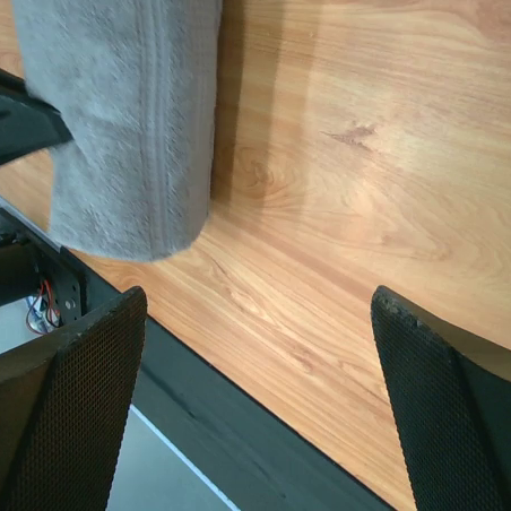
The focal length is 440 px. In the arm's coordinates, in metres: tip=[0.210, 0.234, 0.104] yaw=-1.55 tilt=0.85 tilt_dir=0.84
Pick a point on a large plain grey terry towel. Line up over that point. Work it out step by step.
Large plain grey terry towel: at (118, 42)
Spot straight below the gripper: (381, 233)
Offset right in the image ≈ -0.104 m
Offset up in the image ≈ 0.088 m
Image right, in the arm's axes = (cos(yaw), sin(yaw)) = (cos(-1.55), sin(-1.55)) = (0.021, -1.000)
Image up, in the arm's axes = (-sin(yaw), cos(yaw)) = (1.000, 0.021)
Move = offset right × image right + offset up × image up = -0.104 × (0.021, -1.000) + 0.088 × (1.000, 0.021) = (0.086, 0.106) m
Goal = tip + move = (0.210, 0.234) + (0.086, 0.106) = (0.296, 0.340) m
Distance to move = √(0.086² + 0.106²) = 0.136 m
Lined up already (within 0.02 m)? 0.136 ≥ 0.02, so no
